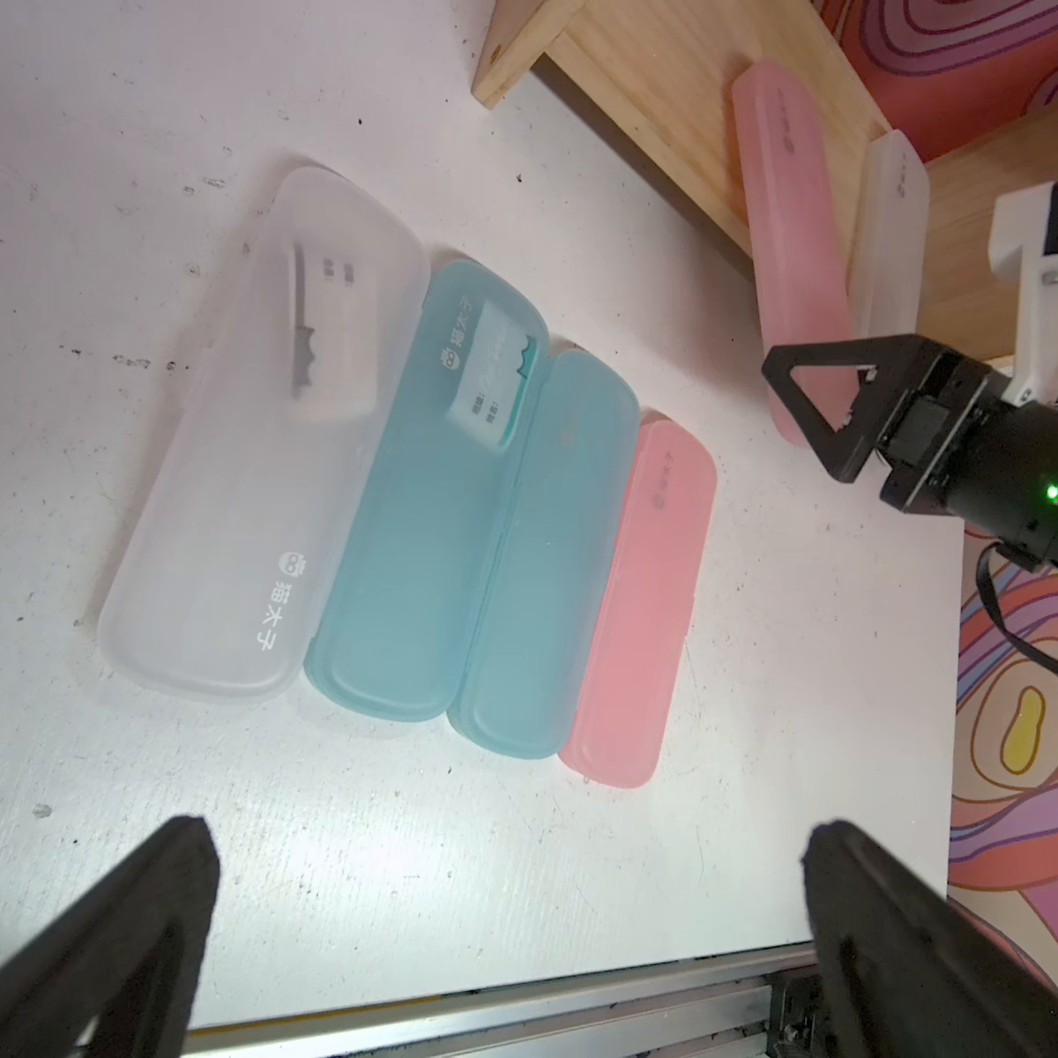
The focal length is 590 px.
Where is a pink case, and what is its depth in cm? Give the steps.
Location: (613, 747)
Endpoints: (602, 782), (689, 434)
Apparent span = sqrt((689 - 602)^2 + (782 - 434)^2) = 359 px
Actual span: about 22.0 cm
Depth = focal length * actual span / apparent span = 590 * 22.0 / 359 = 36.2 cm
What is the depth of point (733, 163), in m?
0.360
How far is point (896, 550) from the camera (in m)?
0.613
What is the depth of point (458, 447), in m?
0.301
